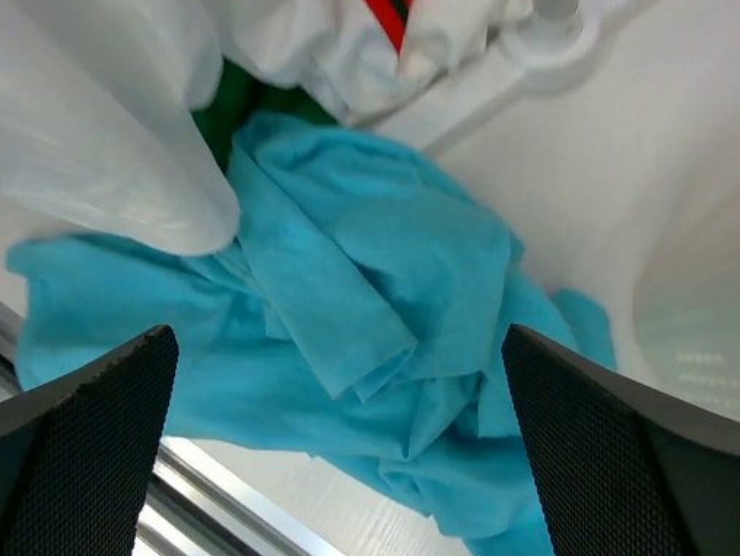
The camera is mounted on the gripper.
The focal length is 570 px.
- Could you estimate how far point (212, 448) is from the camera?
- 33.9 centimetres.
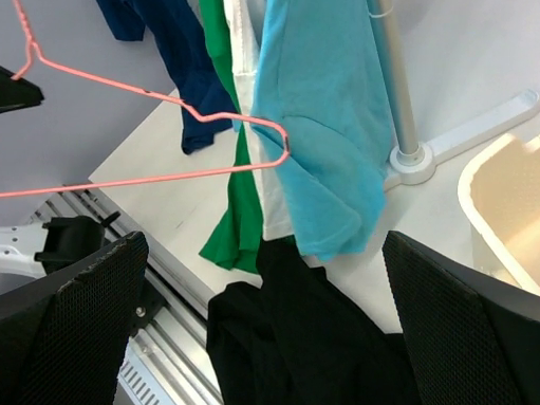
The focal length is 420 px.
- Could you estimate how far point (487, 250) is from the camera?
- 31.1 centimetres.
